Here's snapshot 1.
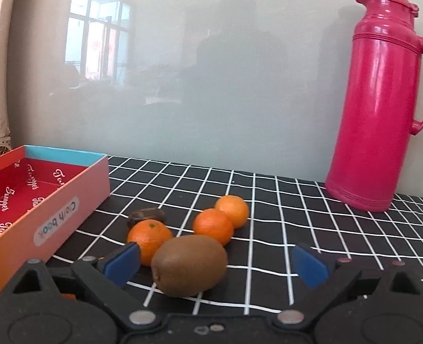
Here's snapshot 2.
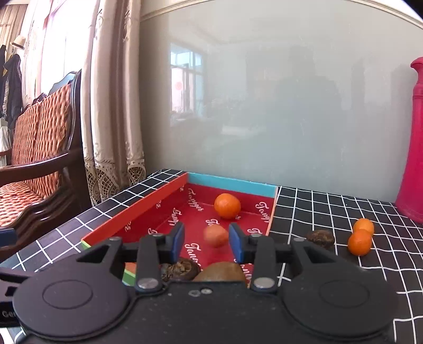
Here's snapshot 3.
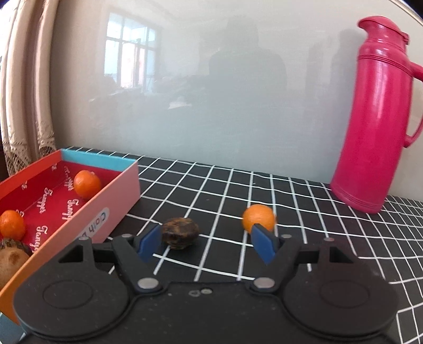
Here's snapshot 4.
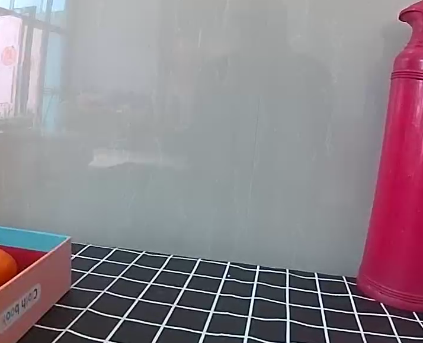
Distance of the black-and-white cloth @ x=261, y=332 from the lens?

39.5 centimetres

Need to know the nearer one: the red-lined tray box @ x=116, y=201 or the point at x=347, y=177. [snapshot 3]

The red-lined tray box @ x=116, y=201

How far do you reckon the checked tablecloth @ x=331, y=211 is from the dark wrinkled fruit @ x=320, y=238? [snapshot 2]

14.6 centimetres

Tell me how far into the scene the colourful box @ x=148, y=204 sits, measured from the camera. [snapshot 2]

27.4 centimetres

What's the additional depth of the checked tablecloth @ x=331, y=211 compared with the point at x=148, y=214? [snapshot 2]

5.9 centimetres

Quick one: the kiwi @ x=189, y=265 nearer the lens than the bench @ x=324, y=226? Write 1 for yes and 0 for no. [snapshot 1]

1

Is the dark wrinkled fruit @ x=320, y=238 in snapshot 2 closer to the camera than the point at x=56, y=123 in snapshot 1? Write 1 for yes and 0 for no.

1

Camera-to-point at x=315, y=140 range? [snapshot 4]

59.6 centimetres

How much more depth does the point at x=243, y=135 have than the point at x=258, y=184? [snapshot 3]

6.0 centimetres

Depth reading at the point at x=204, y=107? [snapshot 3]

39.7 centimetres

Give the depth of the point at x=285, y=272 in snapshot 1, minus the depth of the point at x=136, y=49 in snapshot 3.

-14.5 centimetres

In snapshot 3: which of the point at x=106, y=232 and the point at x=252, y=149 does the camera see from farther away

The point at x=252, y=149

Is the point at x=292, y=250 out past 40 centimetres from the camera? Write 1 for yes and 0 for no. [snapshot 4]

1

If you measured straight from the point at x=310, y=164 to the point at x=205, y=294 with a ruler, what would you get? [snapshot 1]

36.4 centimetres

